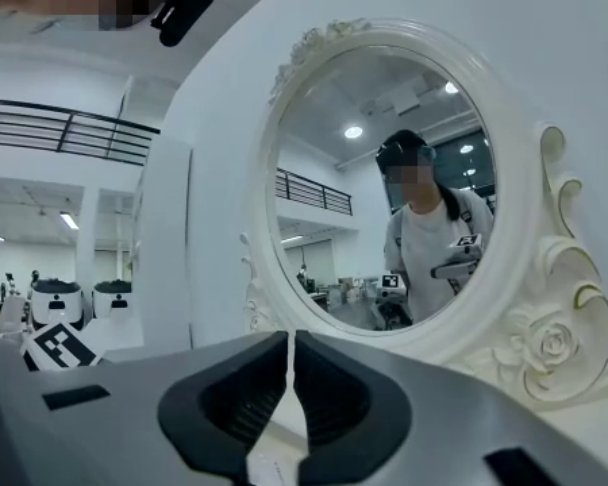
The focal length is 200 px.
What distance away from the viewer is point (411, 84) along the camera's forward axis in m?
0.280

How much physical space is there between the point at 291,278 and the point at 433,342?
0.973 feet

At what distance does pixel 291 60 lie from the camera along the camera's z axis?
39.0cm

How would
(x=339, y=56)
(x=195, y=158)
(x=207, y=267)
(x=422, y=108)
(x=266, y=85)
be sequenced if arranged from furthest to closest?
(x=195, y=158)
(x=207, y=267)
(x=266, y=85)
(x=339, y=56)
(x=422, y=108)

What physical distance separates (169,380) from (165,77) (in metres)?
5.576

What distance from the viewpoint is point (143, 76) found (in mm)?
2841

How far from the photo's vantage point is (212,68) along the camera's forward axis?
1076 mm

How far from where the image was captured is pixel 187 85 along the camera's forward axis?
5.510 feet

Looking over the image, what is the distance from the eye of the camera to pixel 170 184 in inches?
38.45

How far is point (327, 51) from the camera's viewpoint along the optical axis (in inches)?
13.65

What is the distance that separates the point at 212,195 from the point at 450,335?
2.881ft

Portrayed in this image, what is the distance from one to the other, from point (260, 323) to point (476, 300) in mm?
407

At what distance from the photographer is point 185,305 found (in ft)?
3.120

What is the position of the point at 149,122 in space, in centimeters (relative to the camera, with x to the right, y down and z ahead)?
(-328.7, -254.6, 324.7)

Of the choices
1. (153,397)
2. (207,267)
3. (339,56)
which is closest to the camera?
(153,397)

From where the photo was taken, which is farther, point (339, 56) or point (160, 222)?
point (160, 222)

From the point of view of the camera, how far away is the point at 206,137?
941 mm

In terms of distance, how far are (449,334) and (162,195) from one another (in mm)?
1238

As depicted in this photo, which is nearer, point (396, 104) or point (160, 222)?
point (396, 104)

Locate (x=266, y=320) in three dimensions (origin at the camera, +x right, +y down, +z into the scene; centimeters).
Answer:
(-8.2, 17.5, 43.8)

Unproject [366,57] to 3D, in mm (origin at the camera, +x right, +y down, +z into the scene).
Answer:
(134, -381, 318)

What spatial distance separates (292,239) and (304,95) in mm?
367

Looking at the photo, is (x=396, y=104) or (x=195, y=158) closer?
(x=396, y=104)
